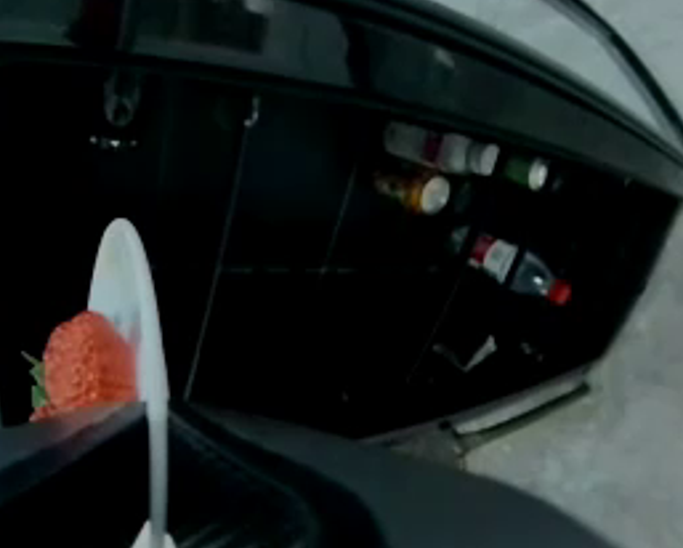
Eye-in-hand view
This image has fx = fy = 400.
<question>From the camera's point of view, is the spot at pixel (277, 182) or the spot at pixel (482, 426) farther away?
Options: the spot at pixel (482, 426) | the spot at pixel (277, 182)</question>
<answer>the spot at pixel (482, 426)</answer>
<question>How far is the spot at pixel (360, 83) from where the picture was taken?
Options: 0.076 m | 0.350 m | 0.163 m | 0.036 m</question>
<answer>0.163 m</answer>
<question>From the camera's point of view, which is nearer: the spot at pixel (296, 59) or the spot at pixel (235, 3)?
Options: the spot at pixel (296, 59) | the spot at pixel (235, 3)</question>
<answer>the spot at pixel (235, 3)</answer>
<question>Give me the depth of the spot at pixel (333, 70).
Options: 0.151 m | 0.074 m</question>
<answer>0.151 m</answer>
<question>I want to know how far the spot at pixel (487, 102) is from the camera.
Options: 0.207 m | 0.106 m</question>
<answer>0.207 m</answer>
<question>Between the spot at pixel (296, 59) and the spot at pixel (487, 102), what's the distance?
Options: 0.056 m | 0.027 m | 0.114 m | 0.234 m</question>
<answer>0.114 m</answer>
